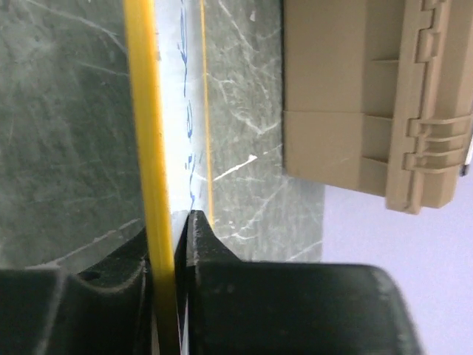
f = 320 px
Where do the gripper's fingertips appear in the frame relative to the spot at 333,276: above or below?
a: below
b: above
b
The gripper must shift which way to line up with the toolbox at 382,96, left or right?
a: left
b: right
b
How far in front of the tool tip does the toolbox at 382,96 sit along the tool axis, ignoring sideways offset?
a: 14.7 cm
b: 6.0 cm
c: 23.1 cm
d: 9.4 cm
c
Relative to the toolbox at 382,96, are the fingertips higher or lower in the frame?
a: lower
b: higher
a
